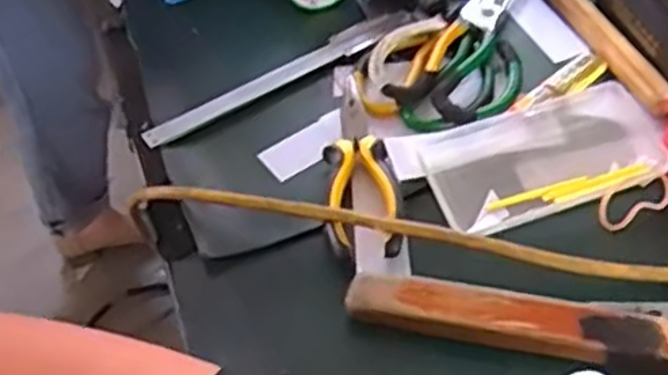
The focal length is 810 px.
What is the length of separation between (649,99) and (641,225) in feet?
0.340

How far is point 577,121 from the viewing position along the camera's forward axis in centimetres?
55.8

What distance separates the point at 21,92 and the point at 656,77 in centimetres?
97.2

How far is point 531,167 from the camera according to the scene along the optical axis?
0.539 m

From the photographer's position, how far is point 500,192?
52.8 centimetres

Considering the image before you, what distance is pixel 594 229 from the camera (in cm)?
50.5

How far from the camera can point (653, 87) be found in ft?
1.820

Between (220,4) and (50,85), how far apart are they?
24.23 inches

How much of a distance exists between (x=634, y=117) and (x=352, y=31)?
0.746 feet

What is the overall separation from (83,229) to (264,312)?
0.935m

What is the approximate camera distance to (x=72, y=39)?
1.223 meters

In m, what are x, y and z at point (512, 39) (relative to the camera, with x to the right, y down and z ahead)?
(0.150, -0.123, 0.660)

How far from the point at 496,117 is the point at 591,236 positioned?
10.7 cm

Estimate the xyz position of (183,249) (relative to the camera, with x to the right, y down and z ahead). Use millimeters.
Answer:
(-95, 39, 536)

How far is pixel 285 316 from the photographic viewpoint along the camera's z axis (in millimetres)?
503

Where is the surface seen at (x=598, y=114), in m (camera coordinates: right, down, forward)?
(0.188, -0.052, 0.560)

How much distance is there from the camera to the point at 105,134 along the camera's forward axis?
1335mm

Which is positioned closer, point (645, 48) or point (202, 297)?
point (202, 297)

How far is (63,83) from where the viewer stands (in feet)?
4.073
